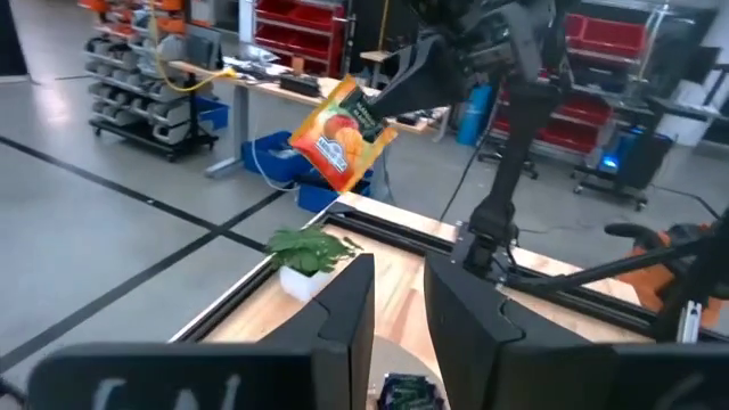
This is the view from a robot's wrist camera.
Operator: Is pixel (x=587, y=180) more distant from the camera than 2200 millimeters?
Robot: yes
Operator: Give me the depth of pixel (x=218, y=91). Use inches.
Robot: 150.4 inches
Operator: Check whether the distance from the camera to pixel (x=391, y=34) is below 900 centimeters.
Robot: yes
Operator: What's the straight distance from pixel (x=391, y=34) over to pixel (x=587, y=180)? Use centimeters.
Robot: 287.9 centimeters
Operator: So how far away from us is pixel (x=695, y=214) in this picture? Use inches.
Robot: 140.2 inches
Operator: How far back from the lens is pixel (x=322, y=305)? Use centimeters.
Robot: 7.2 centimeters
